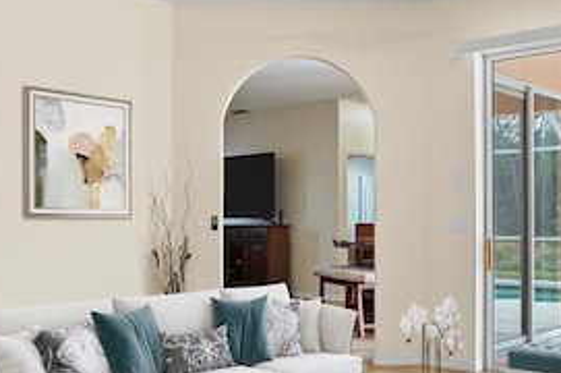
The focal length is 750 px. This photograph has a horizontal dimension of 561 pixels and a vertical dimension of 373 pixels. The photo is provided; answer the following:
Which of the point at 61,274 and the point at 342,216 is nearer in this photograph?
the point at 61,274

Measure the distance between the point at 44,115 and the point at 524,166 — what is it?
149 inches

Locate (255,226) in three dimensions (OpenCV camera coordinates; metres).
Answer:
(-0.33, 0.58, 10.53)

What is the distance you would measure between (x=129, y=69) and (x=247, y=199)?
5.05 m

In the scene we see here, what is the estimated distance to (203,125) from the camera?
6.16m

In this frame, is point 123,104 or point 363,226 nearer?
point 123,104

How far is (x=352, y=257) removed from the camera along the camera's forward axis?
889 cm

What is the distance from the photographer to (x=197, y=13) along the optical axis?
20.5 feet

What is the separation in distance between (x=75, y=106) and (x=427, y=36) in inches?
110

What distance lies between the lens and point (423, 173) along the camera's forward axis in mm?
6070

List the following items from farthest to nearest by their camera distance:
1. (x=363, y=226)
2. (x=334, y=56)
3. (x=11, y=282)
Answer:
(x=363, y=226) > (x=334, y=56) > (x=11, y=282)

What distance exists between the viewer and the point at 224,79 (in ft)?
20.3

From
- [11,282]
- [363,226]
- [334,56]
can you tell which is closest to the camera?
[11,282]

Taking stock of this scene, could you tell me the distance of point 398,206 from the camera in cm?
609

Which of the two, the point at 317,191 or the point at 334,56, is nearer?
the point at 334,56

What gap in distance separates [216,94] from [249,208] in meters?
4.73

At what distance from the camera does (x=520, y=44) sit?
17.9 ft

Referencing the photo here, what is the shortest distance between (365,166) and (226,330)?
6.67m

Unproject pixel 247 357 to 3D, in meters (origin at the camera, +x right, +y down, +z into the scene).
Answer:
(-0.18, 0.94, 4.09)

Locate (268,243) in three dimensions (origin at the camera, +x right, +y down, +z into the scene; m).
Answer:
(-0.16, 0.80, 10.38)

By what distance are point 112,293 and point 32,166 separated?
1.14 meters

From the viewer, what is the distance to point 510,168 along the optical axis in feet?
20.0

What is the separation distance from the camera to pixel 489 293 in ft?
19.1
